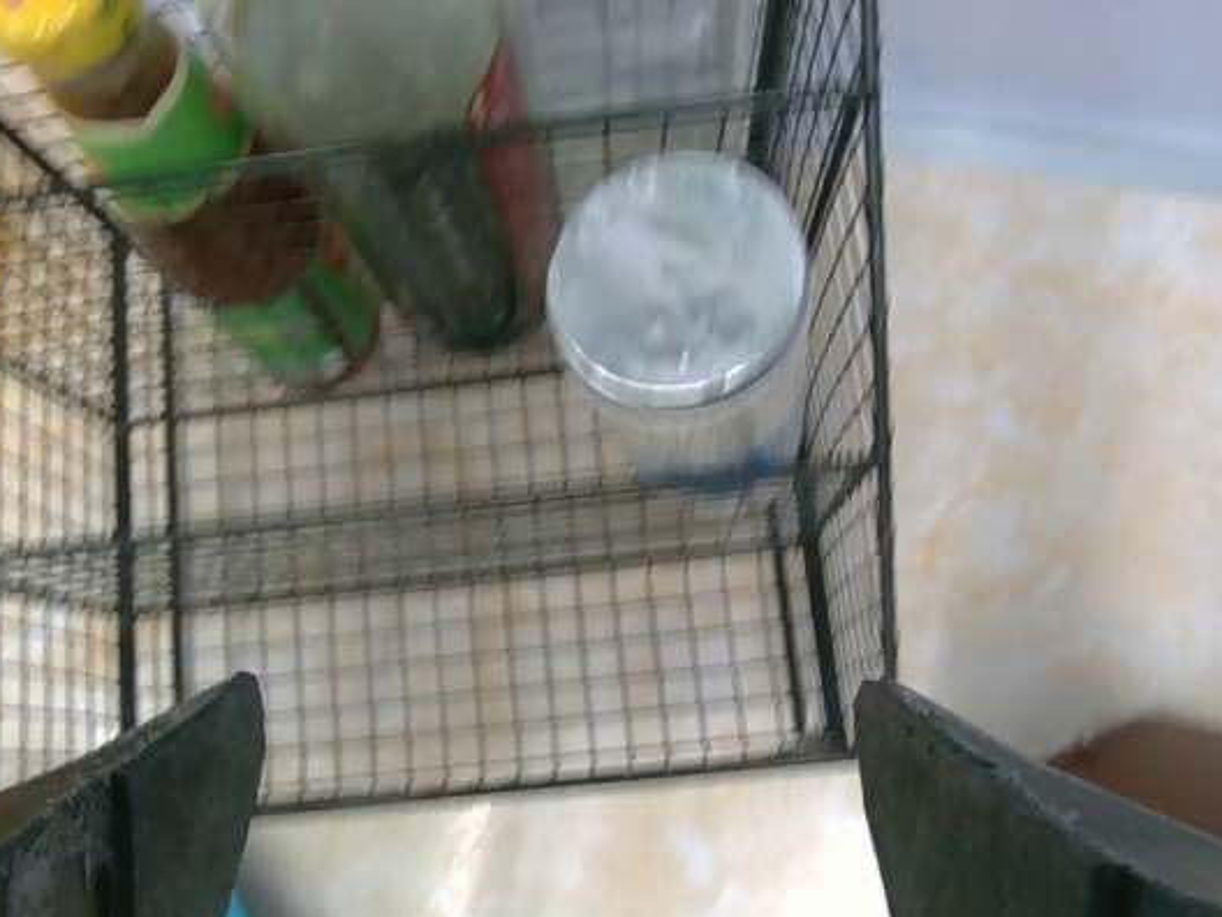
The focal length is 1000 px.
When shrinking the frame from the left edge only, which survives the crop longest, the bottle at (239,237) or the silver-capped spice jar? the silver-capped spice jar
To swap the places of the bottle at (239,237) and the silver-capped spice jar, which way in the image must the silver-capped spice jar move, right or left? left
